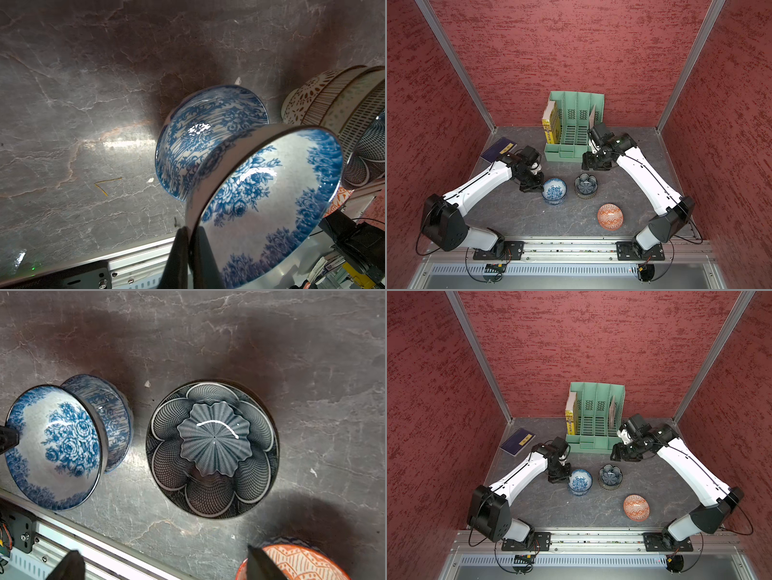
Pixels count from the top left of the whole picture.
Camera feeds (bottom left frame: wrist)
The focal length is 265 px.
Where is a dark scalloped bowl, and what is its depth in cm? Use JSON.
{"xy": [214, 449], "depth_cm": 27.1}
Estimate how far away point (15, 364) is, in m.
0.426
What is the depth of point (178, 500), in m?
0.247
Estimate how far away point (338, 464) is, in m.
0.289
